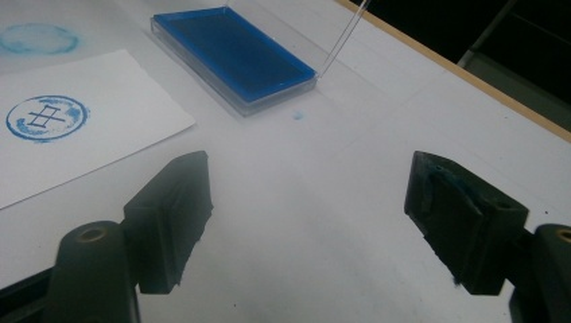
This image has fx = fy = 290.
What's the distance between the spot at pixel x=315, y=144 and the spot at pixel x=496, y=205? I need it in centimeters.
16.4 centimeters.
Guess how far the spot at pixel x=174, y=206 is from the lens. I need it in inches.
2.8 inches.
